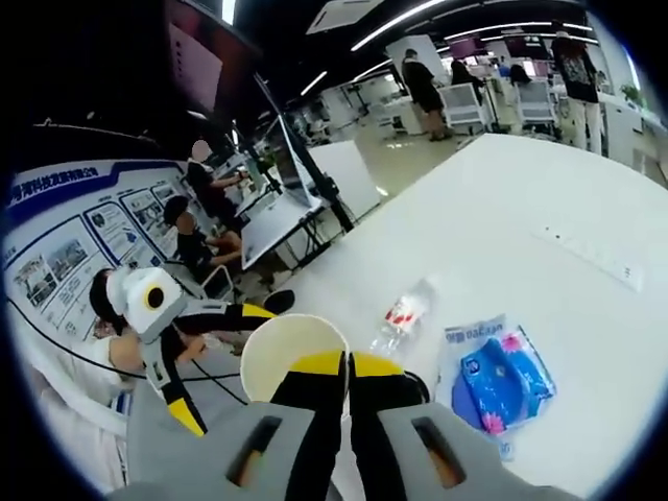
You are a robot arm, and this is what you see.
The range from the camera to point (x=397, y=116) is 3.767 meters.
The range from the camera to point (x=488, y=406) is 0.180 meters.
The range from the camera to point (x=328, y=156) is 2.011 meters.
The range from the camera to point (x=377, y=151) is 3.980 meters.
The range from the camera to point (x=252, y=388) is 0.109 meters.
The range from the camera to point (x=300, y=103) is 4.505 meters.
